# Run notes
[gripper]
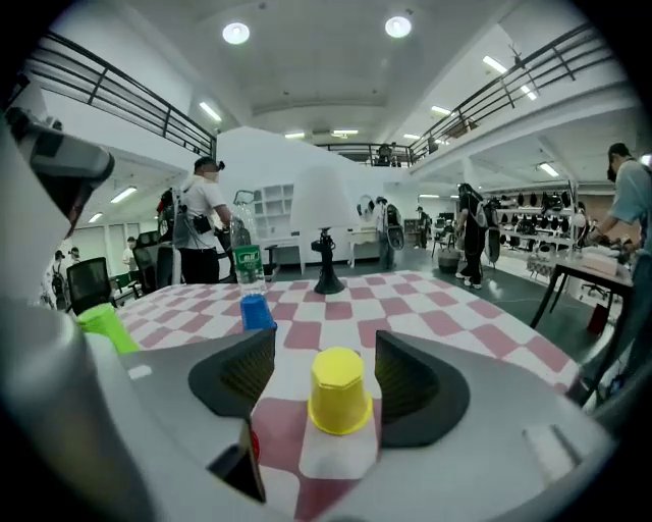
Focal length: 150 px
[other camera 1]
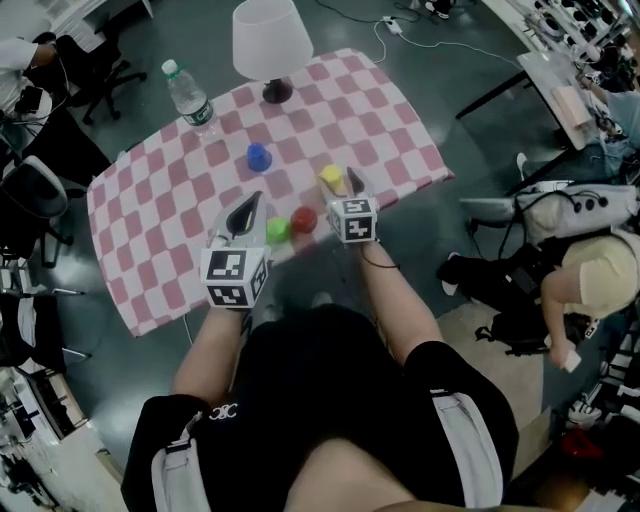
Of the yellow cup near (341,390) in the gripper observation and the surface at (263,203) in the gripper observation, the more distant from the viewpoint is the surface at (263,203) in the gripper observation.
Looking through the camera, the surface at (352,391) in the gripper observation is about 10 cm away.
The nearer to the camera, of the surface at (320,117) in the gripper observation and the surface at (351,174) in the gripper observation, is the surface at (351,174) in the gripper observation.
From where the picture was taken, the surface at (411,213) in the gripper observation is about 505 cm away.
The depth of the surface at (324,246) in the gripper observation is 44 cm.
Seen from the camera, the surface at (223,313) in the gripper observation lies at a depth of 35 cm.
